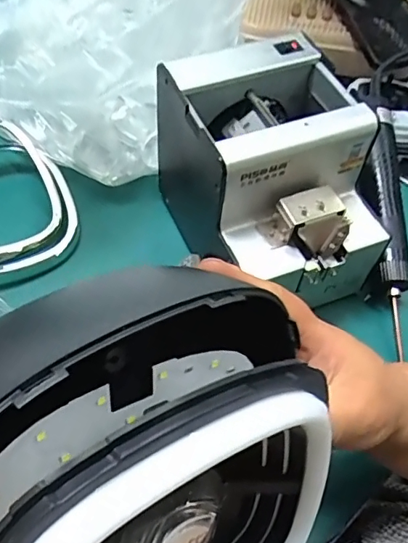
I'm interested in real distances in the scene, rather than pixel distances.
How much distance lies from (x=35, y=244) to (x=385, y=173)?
1.077ft

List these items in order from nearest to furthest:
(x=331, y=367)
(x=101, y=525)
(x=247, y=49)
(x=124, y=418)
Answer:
1. (x=101, y=525)
2. (x=124, y=418)
3. (x=331, y=367)
4. (x=247, y=49)

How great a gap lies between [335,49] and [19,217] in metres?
0.410

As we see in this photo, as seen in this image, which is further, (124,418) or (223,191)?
(223,191)

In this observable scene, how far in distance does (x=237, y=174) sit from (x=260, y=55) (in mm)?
131

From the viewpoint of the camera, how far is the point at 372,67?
606 millimetres

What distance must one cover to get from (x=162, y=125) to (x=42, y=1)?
0.131 metres

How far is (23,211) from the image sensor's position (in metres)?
0.502

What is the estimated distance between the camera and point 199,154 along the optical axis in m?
0.411

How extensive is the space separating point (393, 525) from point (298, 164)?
10.99 inches

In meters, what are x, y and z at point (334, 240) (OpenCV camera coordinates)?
(0.097, -0.022, 0.393)

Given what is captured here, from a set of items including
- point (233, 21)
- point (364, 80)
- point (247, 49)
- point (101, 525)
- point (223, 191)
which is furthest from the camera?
point (364, 80)

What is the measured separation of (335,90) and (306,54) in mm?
39

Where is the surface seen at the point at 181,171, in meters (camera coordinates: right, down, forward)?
(-0.020, -0.087, 0.464)

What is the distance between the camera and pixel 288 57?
16.60 inches

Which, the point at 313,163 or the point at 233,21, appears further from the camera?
the point at 233,21

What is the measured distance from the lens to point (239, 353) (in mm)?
202

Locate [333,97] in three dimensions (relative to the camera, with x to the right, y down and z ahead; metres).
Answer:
(0.101, -0.136, 0.426)

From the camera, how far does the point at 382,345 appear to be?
0.461 meters

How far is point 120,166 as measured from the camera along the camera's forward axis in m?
0.502

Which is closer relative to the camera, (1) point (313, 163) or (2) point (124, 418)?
(2) point (124, 418)

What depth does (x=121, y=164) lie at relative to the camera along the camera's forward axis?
50.1 cm

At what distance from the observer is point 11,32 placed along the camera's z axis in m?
0.403
